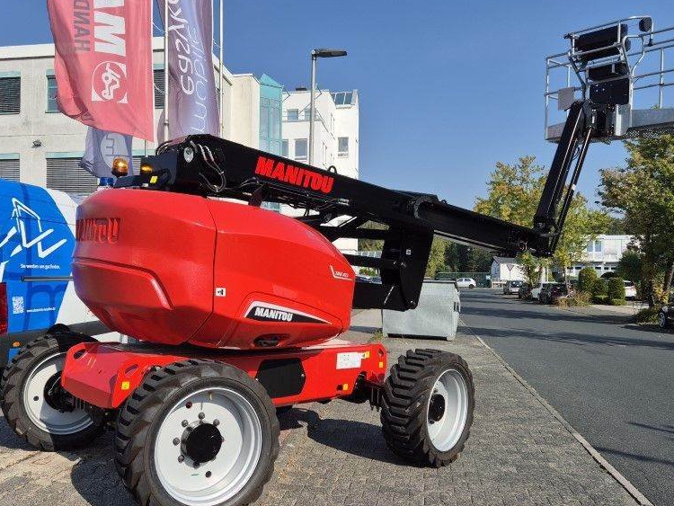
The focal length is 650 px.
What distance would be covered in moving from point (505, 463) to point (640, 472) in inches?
42.9

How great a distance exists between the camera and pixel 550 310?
33.8m

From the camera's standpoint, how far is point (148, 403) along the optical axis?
141 inches

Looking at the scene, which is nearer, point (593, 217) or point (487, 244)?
point (487, 244)

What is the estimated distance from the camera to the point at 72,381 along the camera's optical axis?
4403mm

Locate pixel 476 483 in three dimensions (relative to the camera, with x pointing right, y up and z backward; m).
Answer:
(1.04, -1.72, -4.94)

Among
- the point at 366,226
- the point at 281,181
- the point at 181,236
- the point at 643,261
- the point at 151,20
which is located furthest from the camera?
the point at 643,261

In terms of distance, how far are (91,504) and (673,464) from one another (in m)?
4.80

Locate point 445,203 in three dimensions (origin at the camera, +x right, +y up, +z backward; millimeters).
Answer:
(970, 444, -5965)

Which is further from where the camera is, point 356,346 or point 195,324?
point 356,346

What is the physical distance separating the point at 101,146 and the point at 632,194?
21.2 m

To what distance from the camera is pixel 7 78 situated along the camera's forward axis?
2836cm

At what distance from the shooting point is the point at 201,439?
3827 millimetres

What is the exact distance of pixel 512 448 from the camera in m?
6.00

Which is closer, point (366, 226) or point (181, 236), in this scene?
point (181, 236)

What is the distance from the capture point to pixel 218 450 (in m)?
3.91

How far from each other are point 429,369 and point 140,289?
2.36m

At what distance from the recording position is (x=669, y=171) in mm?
24861

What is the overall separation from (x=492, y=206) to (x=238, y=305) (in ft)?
164

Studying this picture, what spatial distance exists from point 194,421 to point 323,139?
45327 mm

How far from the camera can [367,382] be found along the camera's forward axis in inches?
216

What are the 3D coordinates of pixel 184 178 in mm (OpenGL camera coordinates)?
(-1009, 493, -4279)

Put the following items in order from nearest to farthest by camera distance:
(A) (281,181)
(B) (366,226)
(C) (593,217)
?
(A) (281,181) < (B) (366,226) < (C) (593,217)
